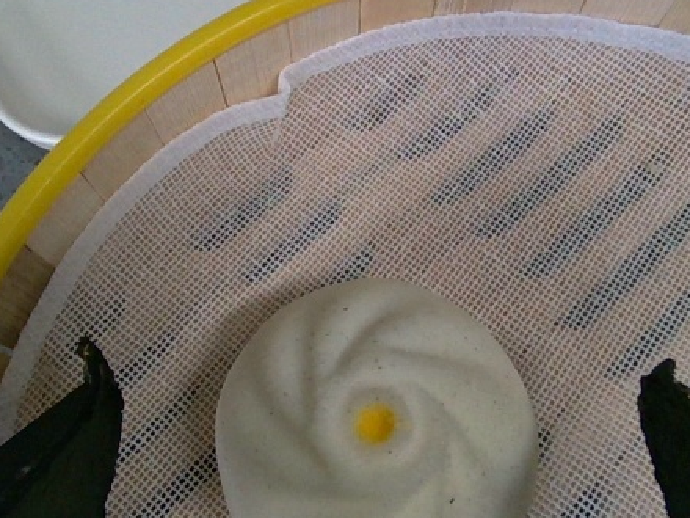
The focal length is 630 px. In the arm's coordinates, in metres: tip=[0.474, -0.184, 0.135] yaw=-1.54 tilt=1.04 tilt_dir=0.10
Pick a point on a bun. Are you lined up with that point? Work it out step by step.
Bun: at (374, 465)
Where the gripper would land if lowered vertically: (371, 393)
Gap right in the image ≈ 0.001 m
Gap up in the image ≈ -0.012 m
Image right, in the arm's axes = (cos(yaw), sin(yaw)) = (cos(-1.54), sin(-1.54)) = (0.031, -1.000)
Image up, in the arm's axes = (-sin(yaw), cos(yaw)) = (1.000, 0.031)
Move = gap right × image right + gap up × image up = 0.001 × (0.031, -1.000) + (-0.012) × (1.000, 0.031) = (-0.012, -0.001) m
Goal = tip + move = (0.474, -0.184) + (-0.012, -0.001) = (0.462, -0.185) m
Length of the move = √((-0.012)² + (-0.001)²) = 0.012 m
Lined up (within 0.02 m)? 0.012 < 0.02, so yes
